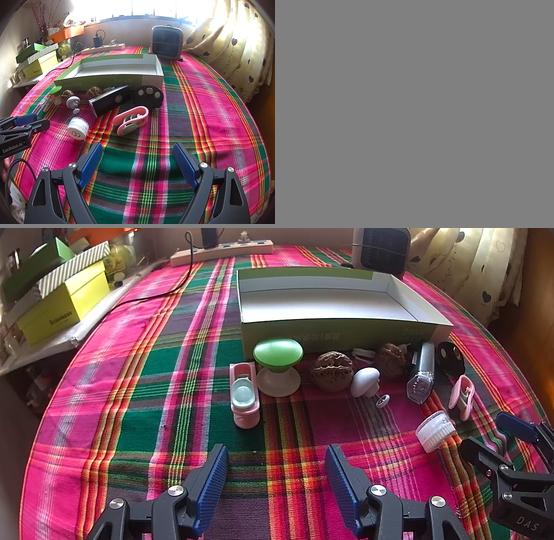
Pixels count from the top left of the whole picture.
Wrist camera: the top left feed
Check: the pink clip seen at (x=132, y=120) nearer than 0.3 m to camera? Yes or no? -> yes
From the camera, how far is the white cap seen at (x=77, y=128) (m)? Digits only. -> 0.109
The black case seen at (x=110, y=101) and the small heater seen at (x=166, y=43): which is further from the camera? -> small heater
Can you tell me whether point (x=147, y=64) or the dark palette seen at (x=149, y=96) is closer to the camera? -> dark palette seen at (x=149, y=96)
